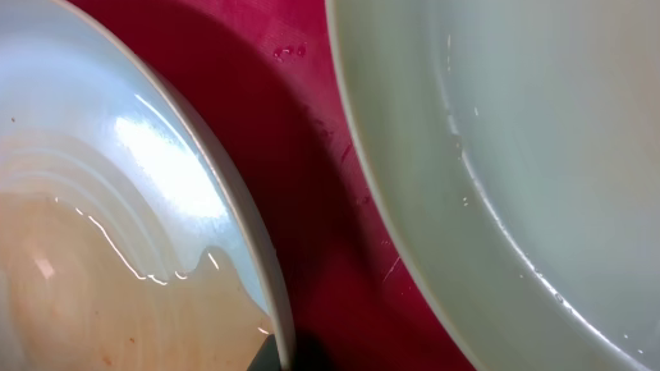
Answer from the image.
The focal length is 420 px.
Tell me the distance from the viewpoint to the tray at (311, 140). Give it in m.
0.094 m
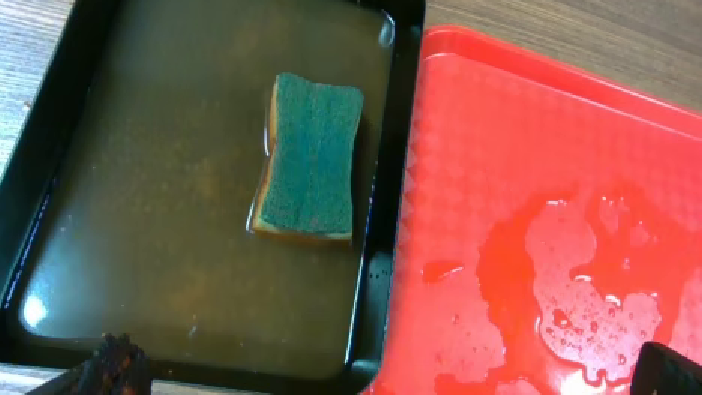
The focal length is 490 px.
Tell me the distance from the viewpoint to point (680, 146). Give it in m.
0.394 m
